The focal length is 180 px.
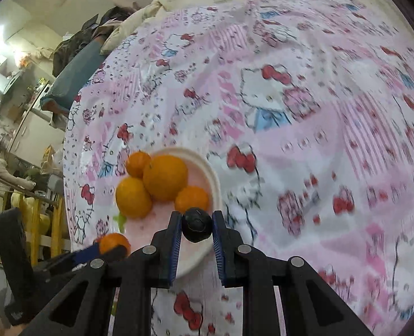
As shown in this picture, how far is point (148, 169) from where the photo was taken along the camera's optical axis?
0.227 m

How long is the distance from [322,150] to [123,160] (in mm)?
330

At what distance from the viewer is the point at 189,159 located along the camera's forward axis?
24.5 cm

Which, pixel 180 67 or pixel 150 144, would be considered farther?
pixel 180 67

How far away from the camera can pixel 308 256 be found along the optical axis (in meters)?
0.148

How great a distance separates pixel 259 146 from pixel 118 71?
51.6 cm

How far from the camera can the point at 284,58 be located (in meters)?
0.239

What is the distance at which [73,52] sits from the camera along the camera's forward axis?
0.515m

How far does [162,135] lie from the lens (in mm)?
296

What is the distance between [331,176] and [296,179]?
0.043 meters

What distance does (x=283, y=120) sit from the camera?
0.210 metres

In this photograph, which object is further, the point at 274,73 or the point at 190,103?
the point at 190,103

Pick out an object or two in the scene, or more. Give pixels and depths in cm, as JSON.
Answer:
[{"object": "dark round fruit", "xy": [196, 224], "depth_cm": 11.2}]

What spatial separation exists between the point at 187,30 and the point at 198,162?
470mm

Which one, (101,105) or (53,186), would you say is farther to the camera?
(53,186)

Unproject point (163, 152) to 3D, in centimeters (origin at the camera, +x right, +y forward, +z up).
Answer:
(-6.9, 26.9, 2.5)

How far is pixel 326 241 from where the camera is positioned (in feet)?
0.475

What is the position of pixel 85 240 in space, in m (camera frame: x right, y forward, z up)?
(-0.247, 0.270, -0.148)
